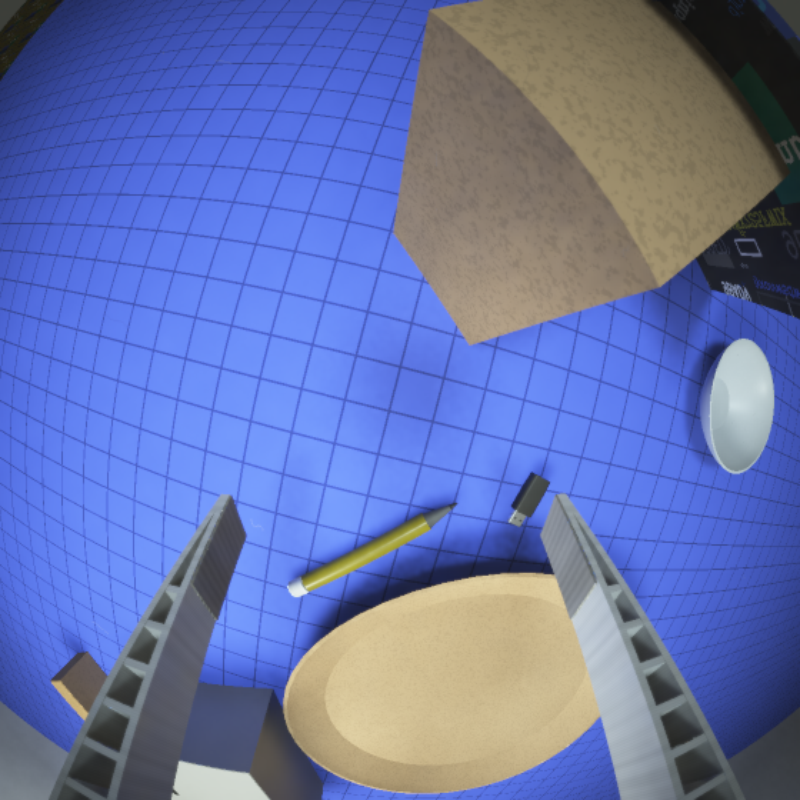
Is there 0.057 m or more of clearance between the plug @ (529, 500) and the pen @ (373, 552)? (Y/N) N
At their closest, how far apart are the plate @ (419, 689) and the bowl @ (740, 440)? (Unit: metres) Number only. 0.100
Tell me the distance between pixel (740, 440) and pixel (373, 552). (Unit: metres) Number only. 0.244
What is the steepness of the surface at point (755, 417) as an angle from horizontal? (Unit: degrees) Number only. 51
